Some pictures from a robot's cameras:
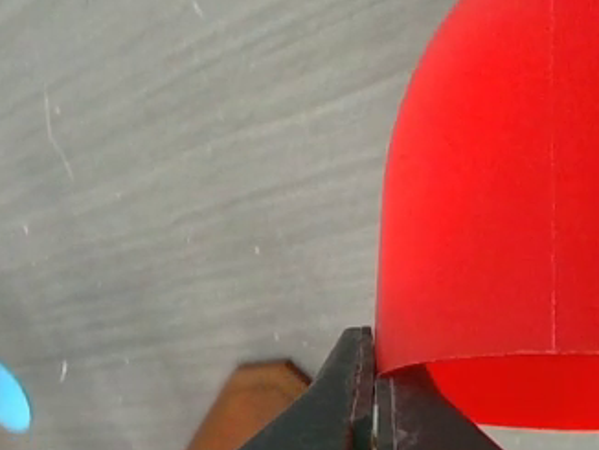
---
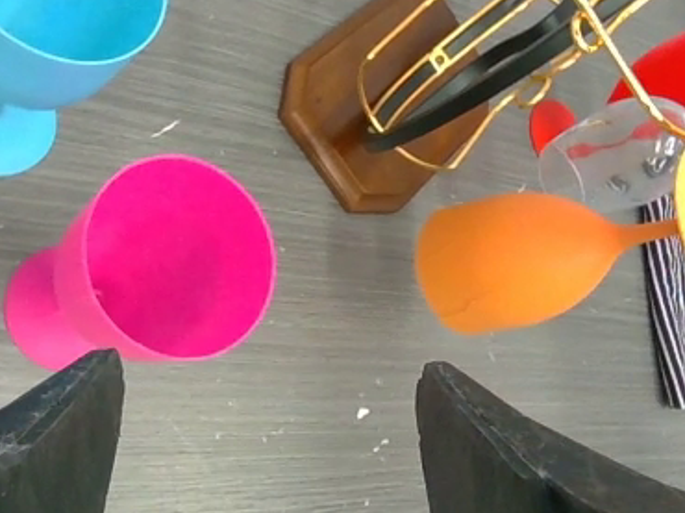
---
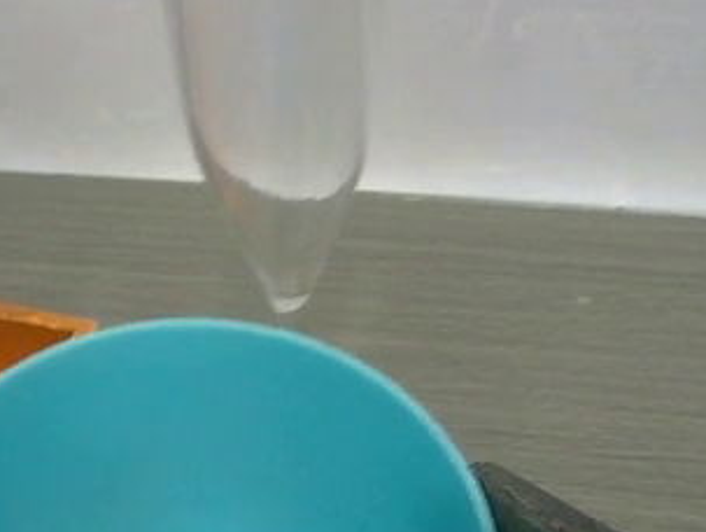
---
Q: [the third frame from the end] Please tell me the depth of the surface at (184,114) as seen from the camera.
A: 16.9 inches
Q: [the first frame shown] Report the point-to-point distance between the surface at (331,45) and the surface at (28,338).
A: 15.5 inches
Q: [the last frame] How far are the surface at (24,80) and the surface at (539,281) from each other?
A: 11.7 inches
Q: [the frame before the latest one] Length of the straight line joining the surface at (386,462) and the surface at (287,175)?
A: 8.7 inches
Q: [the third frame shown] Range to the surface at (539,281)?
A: 17.1 inches
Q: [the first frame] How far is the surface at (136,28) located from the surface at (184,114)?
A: 2.2 inches
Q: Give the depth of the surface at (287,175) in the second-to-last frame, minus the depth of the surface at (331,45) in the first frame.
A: 6.6 inches
